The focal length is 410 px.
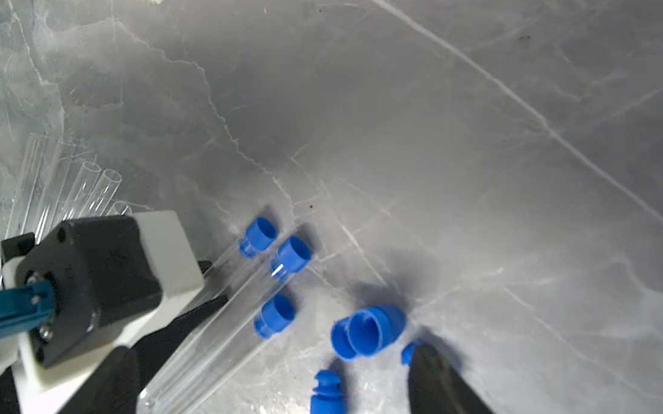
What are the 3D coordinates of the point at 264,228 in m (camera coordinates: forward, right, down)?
(0.232, -0.039, 0.010)

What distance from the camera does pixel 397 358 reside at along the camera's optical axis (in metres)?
0.20

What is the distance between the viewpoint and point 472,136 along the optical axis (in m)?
0.19

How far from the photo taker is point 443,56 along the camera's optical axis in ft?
0.64

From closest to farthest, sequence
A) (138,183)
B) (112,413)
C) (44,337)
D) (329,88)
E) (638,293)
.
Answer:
1. (112,413)
2. (44,337)
3. (638,293)
4. (329,88)
5. (138,183)

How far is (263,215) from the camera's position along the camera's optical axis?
239mm

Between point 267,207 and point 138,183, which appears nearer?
point 267,207

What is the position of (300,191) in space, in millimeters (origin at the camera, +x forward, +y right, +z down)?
(228, -18, -9)

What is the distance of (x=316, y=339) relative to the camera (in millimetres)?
220

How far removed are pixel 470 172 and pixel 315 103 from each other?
0.285 ft

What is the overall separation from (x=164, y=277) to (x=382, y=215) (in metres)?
0.11

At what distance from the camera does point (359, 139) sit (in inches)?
8.40

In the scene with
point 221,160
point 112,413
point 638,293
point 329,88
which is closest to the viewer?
point 112,413

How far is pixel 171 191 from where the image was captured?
27.6 cm

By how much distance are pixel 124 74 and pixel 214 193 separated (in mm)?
150

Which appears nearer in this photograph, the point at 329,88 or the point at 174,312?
the point at 174,312

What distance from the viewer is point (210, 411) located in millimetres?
249

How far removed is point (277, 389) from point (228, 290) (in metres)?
0.06

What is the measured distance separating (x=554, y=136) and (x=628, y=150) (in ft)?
0.07

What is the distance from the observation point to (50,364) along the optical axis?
126 millimetres

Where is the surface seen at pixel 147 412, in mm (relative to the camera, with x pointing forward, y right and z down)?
(274, -123, 126)

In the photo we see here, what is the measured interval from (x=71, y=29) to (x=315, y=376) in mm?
385

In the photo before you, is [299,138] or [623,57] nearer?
[623,57]
